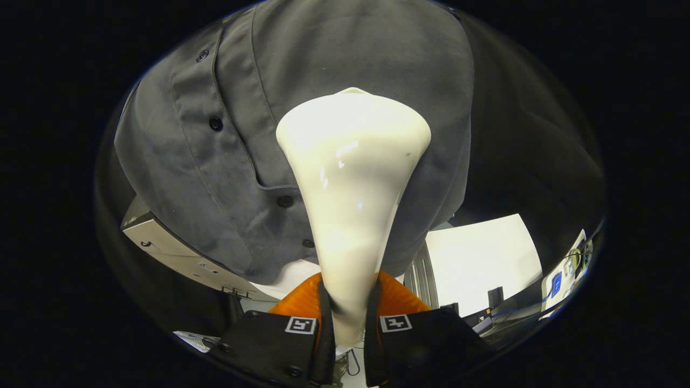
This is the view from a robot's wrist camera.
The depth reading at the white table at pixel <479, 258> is forty-seven centimetres.
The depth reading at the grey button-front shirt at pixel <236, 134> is twelve centimetres.
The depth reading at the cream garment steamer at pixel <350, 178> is ten centimetres.
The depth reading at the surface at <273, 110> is eleven centimetres.
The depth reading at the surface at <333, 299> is ten centimetres.
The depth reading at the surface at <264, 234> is nineteen centimetres.
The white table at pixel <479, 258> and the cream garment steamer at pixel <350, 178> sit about sixty-eight centimetres from each other.
